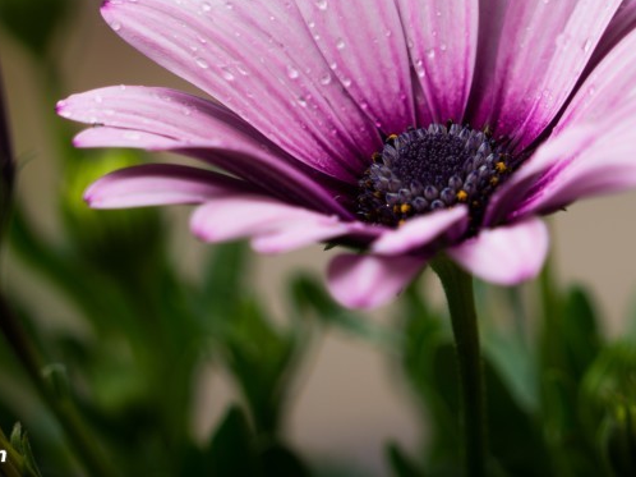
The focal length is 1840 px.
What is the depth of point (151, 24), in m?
0.149
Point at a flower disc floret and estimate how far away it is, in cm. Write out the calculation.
Pixel: (432, 173)
Endpoints: (355, 202), (507, 151)
Size in pixels = sqrt((507 - 355)**2 + (202 - 151)**2) = 160 px
Actual size ~ 1.4 cm
Distance from the camera = focal length * actual size / size in pixels = 1840 * 1.4 / 160 = 16.1 cm
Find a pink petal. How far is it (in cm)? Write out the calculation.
Pixel: (192, 137)
Endpoints: (69, 97), (346, 212)
Size in pixels = sqrt((346 - 69)**2 + (212 - 97)**2) = 300 px
Actual size ~ 2.3 cm
Distance from the camera = focal length * actual size / size in pixels = 1840 * 2.3 / 300 = 14.1 cm
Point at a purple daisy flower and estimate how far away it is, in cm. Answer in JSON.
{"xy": [420, 78], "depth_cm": 16.5}
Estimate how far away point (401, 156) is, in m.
0.165
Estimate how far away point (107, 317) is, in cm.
20.6
